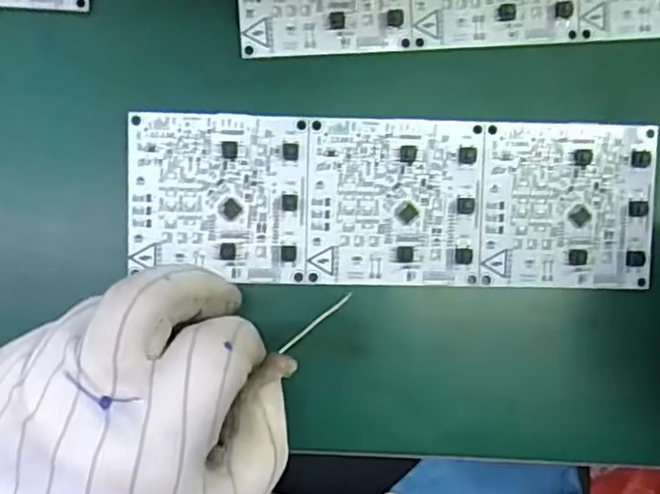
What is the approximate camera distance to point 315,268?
0.255 metres

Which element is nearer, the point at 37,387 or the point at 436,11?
the point at 37,387

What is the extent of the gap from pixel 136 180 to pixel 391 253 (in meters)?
0.105

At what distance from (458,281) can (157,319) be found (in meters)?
0.125

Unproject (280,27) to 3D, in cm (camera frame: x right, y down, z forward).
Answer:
(-2.0, -9.0, 25.9)

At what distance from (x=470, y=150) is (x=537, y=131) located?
0.030 m

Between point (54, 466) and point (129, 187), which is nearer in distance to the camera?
point (54, 466)

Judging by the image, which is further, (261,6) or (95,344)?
(261,6)

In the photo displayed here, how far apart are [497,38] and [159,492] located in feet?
0.709

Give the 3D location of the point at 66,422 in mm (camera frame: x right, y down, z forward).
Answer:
(-77, 51, 182)

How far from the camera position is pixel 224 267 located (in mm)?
253

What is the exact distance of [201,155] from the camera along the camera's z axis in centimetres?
24.9

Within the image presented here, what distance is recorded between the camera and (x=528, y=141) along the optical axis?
10.12 inches

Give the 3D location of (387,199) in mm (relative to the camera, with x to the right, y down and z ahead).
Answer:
(23, -19, 255)

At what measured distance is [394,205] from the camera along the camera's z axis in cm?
25.5

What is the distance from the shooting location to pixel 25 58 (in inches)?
10.00

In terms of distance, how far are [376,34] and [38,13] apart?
138 millimetres

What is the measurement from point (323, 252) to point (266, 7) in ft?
0.338

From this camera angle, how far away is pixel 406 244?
25.6 cm

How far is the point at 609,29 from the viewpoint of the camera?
10.60 inches

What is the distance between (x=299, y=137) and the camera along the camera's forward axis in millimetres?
251
